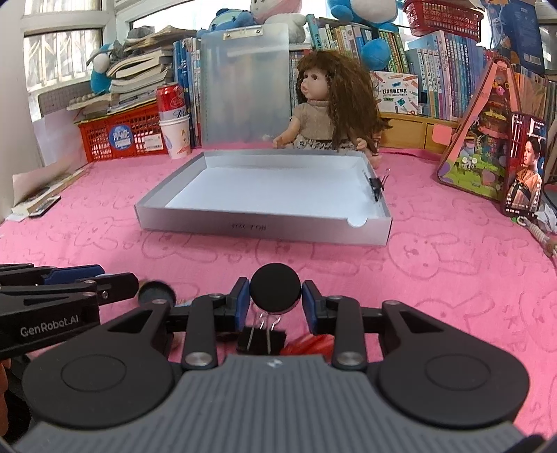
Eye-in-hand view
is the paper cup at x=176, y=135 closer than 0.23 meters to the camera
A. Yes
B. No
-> B
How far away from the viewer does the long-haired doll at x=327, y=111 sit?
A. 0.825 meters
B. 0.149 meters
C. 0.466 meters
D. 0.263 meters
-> C
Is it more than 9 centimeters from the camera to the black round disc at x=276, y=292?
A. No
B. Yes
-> B
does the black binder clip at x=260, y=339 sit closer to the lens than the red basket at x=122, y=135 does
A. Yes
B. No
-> A
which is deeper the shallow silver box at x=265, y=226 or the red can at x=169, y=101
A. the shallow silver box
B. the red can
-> B
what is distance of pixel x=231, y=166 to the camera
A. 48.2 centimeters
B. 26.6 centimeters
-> A
